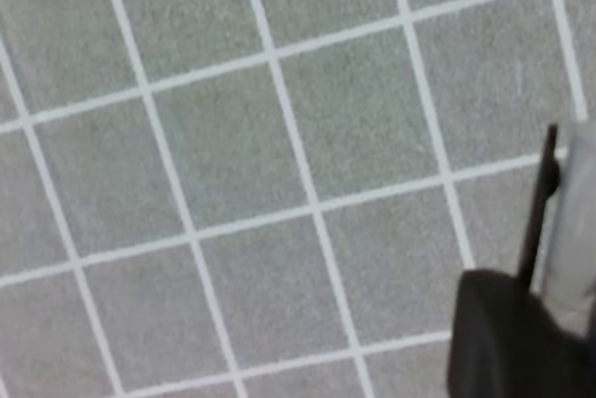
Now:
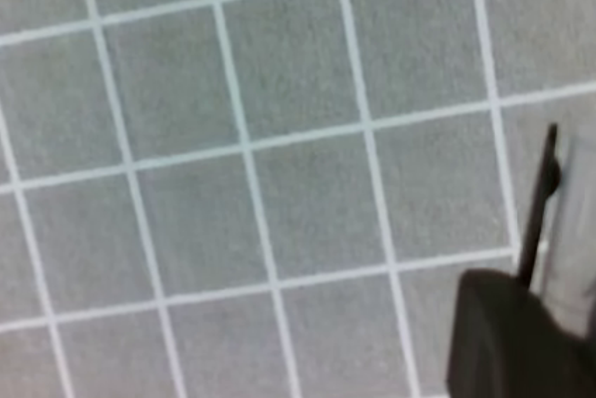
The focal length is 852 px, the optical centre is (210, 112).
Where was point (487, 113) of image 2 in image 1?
[399, 30]
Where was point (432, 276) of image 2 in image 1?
[358, 214]
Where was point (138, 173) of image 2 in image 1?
[35, 127]
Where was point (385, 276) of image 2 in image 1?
[309, 217]
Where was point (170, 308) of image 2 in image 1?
[86, 269]
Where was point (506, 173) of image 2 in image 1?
[427, 95]
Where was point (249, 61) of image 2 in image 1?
out of view
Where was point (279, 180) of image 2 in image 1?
[184, 123]
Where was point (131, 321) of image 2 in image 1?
[47, 285]
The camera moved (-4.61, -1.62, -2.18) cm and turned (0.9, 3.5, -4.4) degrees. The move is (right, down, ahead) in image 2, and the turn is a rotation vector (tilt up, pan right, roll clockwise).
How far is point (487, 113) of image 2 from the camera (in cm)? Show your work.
Same point in image 1: (399, 30)
Lens distortion: small
With the camera's turn undone = (399, 30) rotated by (-0.9, -3.5, 4.4) degrees = (350, 57)
Parallax in x = 350 − 487 = -137 px
Pixels from centre = 350 − 210 = 140 px
Depth = (focal length × move right − pixels from centre × move ahead) / parallax = (852 × (-4.61) − 140 × (-2.18)) / (-137) = (-3927.72 − (-305.2)) / (-137) = -3622.52 / (-137) = 26.4 cm
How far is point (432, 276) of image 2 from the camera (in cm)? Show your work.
Same point in image 1: (358, 214)
Lens distortion: small
With the camera's turn undone = (358, 214) rotated by (-0.9, -3.5, 4.4) degrees = (296, 236)
Parallax in x = 296 − 432 = -136 px
Pixels from centre = 296 − 210 = 86 px
Depth = (focal length × move right − pixels from centre × move ahead) / parallax = (852 × (-4.61) − 86 × (-2.18)) / (-136) = (-3927.72 − (-187.48)) / (-136) = -3740.24 / (-136) = 27.5 cm
